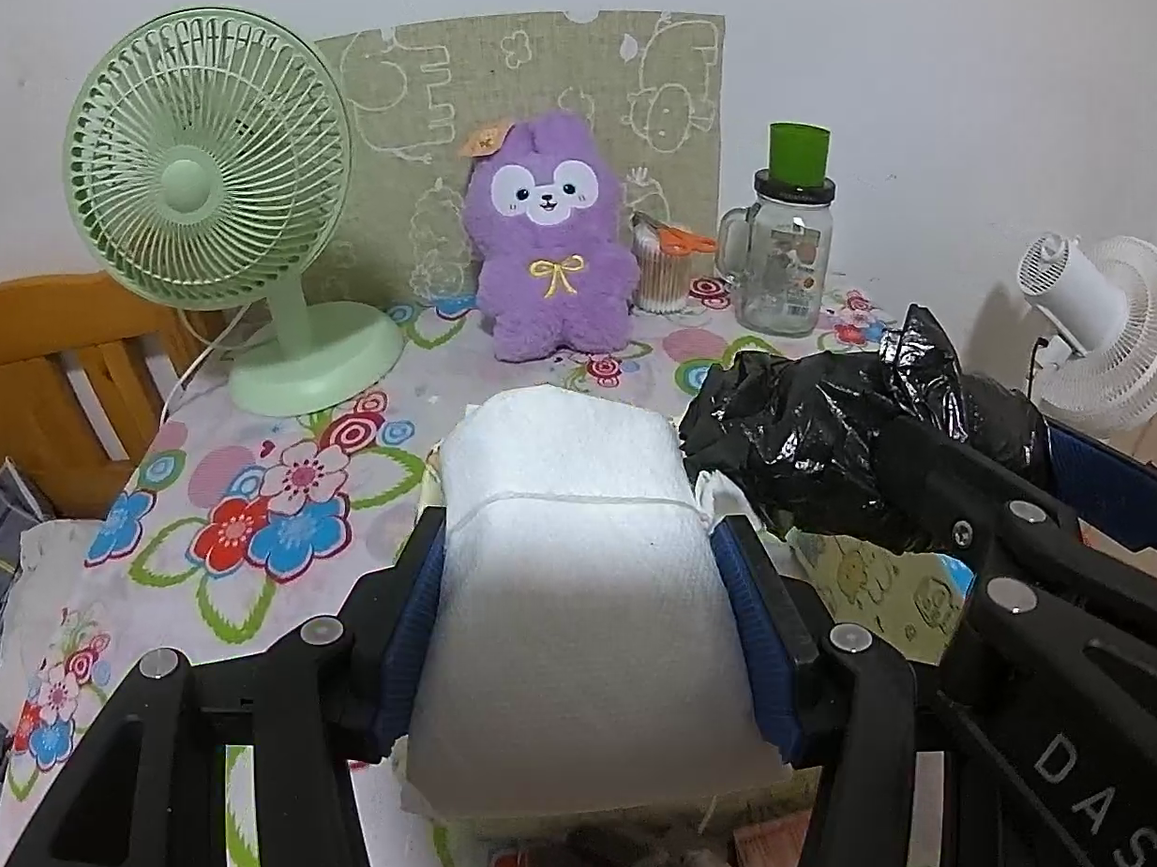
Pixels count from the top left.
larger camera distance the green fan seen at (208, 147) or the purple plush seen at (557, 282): purple plush
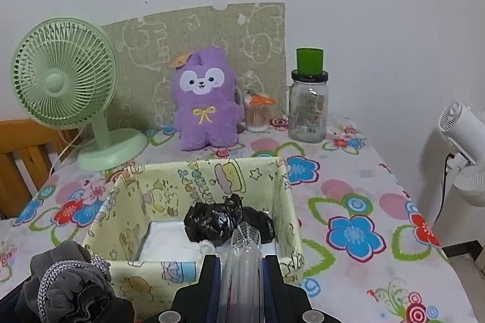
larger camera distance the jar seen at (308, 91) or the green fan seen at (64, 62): jar
